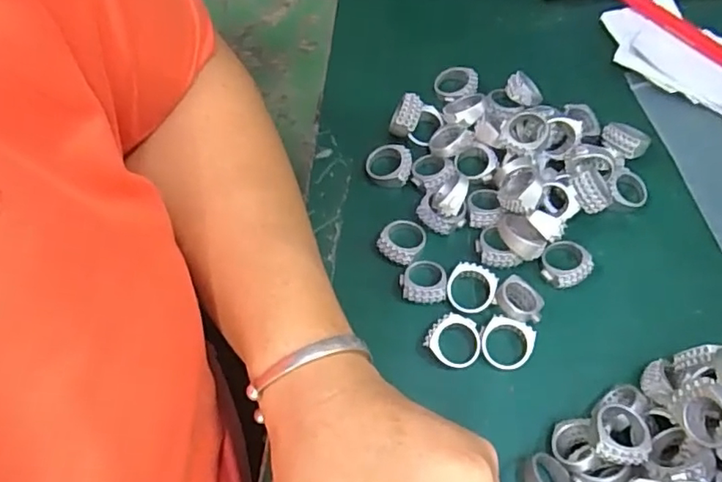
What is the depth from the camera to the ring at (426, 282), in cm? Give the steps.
Opposite edges: (399, 282), (447, 282)
Real size across the view ≈ 2.4 cm
Size in the image = 447 - 399 = 48 px
Focal length ≈ 570 px
Distance from the camera = focal length * real size / size in the image = 570 * 2.4 / 48 = 28.5 cm
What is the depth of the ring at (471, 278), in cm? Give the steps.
Opposite edges: (471, 262), (471, 315)
Real size across the view ≈ 2.6 cm
Size in the image = 315 - 262 = 53 px
Distance from the camera = focal length * real size / size in the image = 570 * 2.6 / 53 = 28.0 cm
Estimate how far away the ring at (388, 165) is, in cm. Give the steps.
Opposite edges: (364, 164), (412, 164)
Real size across the view ≈ 2.7 cm
Size in the image = 412 - 364 = 48 px
Distance from the camera = focal length * real size / size in the image = 570 * 2.7 / 48 = 32.1 cm
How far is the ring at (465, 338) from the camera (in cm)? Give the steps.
Opposite edges: (423, 342), (480, 342)
Real size across the view ≈ 2.7 cm
Size in the image = 480 - 423 = 57 px
Distance from the camera = focal length * real size / size in the image = 570 * 2.7 / 57 = 27.0 cm
